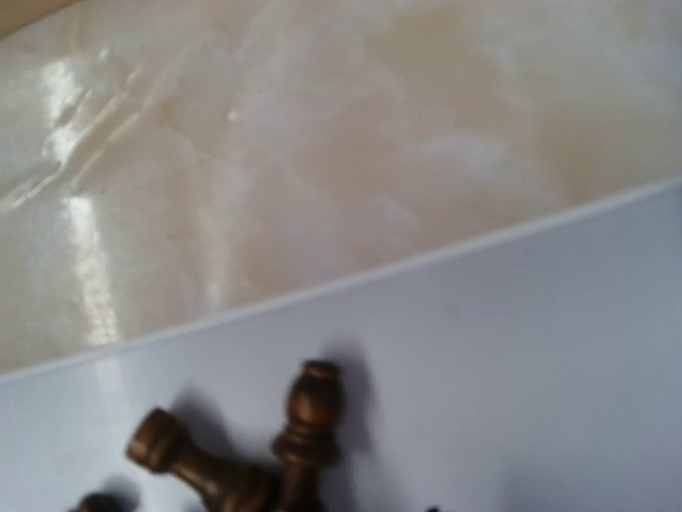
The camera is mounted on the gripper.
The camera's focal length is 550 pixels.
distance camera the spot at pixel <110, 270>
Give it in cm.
Somewhere near 12.4 cm.
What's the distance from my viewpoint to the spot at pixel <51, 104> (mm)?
Approximately 126 mm.
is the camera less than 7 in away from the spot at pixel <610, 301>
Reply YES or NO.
YES
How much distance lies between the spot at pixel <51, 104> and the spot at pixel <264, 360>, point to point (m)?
~0.084 m
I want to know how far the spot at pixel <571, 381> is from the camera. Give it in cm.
About 11.2 cm.
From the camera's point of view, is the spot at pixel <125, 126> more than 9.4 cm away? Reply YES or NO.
YES
